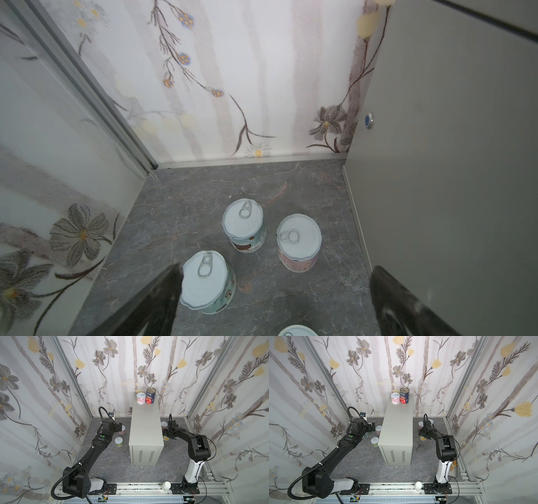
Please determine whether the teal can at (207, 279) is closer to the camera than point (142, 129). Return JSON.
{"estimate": true}
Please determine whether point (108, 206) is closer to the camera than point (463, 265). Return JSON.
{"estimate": false}
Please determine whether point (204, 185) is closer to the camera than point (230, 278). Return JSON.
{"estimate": false}
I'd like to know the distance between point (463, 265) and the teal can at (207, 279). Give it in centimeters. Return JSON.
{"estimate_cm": 29.6}
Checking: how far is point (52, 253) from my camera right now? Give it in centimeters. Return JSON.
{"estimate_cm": 32.3}
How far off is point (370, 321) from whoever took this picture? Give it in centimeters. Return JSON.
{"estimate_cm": 28.6}
